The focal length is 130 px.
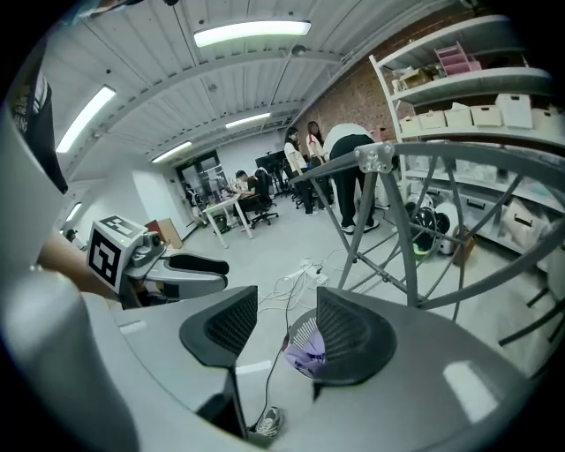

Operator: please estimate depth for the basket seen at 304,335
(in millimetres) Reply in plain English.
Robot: Measured from the camera, the basket seen at 304,335 is 534 millimetres away.
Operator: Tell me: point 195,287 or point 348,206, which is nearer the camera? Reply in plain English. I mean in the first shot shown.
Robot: Out of point 195,287 and point 348,206, closest to the camera is point 195,287.
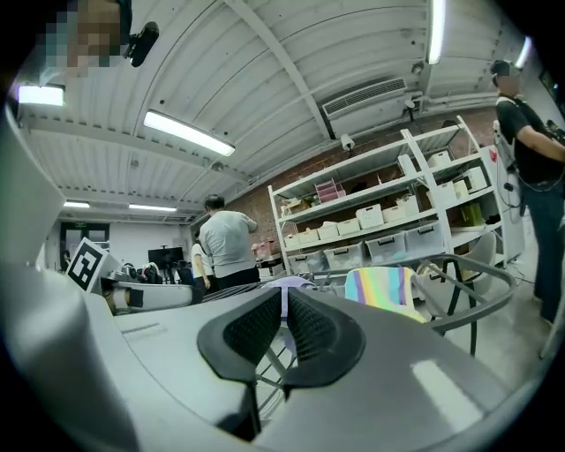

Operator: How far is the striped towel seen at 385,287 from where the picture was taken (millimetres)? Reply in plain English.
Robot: The range from the camera to the striped towel seen at 385,287 is 341 millimetres.
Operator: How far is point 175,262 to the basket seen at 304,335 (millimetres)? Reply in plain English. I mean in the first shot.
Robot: The vector from point 175,262 to the basket seen at 304,335 has a length of 664 millimetres.
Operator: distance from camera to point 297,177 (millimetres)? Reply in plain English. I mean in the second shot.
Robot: By my estimate, point 297,177 is 2477 millimetres from the camera.
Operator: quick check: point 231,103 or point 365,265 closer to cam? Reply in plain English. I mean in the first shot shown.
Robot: Checking point 231,103 against point 365,265, the one with less depth is point 365,265.
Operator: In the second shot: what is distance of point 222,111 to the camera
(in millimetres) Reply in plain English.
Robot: Along the camera's viewing axis, point 222,111 is 1352 millimetres out.
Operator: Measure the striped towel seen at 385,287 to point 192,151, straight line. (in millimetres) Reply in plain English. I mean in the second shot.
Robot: From the striped towel seen at 385,287 to point 192,151 it is 2800 millimetres.
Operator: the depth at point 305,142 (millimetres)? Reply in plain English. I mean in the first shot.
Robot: In camera coordinates, point 305,142 has a depth of 4144 millimetres.
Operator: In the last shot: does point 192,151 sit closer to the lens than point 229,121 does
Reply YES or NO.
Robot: NO
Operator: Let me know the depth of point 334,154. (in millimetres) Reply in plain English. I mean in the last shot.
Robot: Looking through the camera, point 334,154 is about 2117 millimetres away.
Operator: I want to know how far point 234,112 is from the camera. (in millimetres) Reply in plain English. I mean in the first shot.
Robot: The range from the camera to point 234,112 is 2818 millimetres.
